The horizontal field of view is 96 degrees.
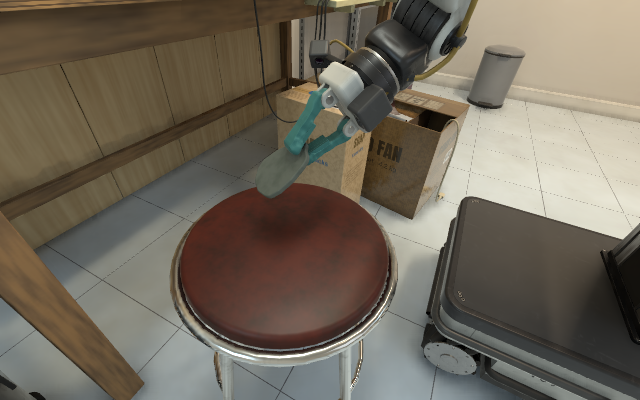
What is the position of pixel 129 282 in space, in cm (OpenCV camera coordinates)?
(-54.3, 23.5, 82.7)

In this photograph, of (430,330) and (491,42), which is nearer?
(430,330)

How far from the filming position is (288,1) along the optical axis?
0.666 metres

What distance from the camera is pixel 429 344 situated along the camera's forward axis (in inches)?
25.59

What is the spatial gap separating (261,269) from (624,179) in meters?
1.892

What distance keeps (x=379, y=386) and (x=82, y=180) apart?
102.4cm

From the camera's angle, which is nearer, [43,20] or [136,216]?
[43,20]

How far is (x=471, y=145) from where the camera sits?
161.3 cm

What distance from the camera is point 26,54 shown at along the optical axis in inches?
12.06

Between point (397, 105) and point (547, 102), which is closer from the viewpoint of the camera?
point (397, 105)

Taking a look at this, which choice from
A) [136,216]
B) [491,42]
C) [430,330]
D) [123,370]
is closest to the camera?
[123,370]

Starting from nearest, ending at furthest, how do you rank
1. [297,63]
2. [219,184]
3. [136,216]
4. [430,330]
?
[430,330] → [136,216] → [219,184] → [297,63]

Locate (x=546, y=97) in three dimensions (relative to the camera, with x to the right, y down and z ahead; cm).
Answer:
(169.7, -76.8, 217.4)

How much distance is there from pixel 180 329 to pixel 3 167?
0.647m

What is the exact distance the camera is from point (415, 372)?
26.71 inches

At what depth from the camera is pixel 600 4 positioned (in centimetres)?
181.4

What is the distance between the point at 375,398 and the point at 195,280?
53.0cm

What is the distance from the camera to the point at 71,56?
0.341 meters

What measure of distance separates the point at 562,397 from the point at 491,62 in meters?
2.011

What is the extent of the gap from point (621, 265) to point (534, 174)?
0.933m

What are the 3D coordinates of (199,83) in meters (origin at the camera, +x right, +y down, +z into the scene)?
(-0.523, -0.506, 1.260)

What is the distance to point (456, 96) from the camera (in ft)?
7.422

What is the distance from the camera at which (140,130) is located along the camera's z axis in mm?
1087
